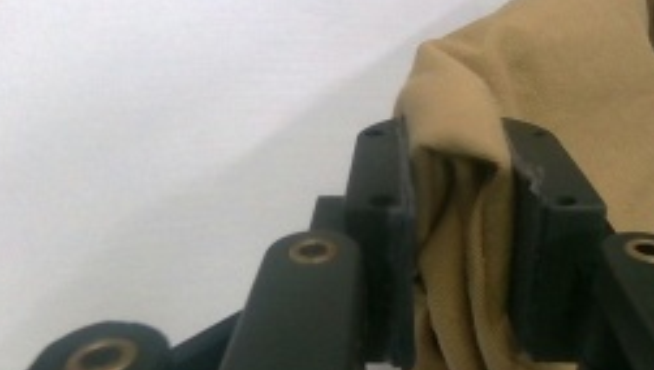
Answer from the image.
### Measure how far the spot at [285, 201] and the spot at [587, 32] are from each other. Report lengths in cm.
~9.7 cm

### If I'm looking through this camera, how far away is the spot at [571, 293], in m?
~0.079 m

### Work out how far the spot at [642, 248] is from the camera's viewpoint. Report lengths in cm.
~7.2 cm

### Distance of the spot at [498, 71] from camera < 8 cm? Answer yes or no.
No

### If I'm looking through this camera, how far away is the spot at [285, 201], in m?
~0.174 m

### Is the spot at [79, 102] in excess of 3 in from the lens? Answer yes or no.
Yes

